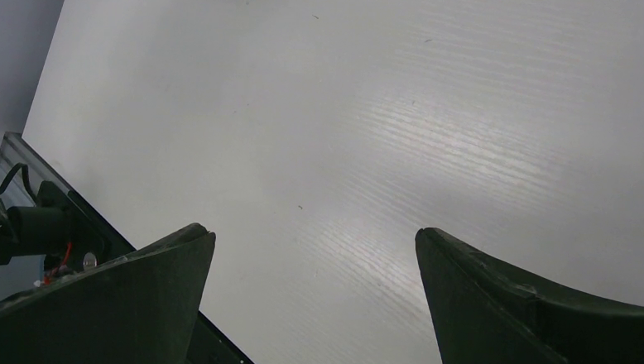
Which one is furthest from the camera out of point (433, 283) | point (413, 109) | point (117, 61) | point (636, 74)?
point (117, 61)

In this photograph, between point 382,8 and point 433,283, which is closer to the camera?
point 433,283

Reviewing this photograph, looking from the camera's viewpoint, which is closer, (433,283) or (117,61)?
(433,283)

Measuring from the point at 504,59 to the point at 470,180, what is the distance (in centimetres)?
8.5

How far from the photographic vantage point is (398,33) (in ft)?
0.92

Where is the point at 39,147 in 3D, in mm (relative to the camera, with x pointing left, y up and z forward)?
(456, 55, 566)

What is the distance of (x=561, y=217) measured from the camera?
21.5cm

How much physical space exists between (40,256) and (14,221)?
118mm

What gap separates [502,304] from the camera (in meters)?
0.08

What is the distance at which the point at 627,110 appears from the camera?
205 mm

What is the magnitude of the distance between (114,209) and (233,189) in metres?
0.20

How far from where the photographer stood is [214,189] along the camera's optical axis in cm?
36.0

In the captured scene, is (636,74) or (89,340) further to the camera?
(636,74)

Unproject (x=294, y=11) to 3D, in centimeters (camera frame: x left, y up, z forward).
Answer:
(2.6, 15.9, 33.4)

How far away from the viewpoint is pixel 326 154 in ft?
0.99

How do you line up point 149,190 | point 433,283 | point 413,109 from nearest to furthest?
point 433,283 → point 413,109 → point 149,190

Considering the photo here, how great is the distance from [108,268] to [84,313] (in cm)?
2.5

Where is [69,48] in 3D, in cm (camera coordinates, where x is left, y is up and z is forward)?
(39.1, 20.7, 54.6)

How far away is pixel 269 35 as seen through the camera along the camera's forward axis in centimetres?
34.6

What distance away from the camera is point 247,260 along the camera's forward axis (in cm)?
33.0

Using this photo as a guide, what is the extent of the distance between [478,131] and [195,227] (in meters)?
0.20

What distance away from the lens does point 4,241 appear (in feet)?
1.31

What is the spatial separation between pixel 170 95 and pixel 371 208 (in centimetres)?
27.9
